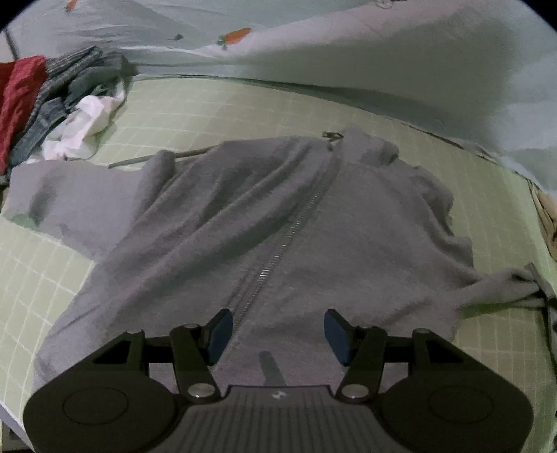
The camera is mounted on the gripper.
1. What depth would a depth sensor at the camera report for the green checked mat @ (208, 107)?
0.382 m
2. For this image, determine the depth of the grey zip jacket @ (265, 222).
0.223 m
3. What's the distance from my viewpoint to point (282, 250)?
0.228 m
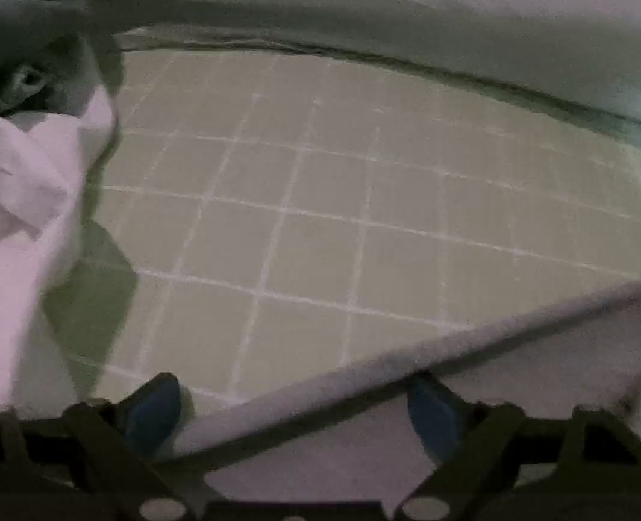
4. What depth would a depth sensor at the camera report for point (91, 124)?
0.193 m
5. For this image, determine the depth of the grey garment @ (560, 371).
0.140 m
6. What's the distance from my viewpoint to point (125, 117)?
0.240 m
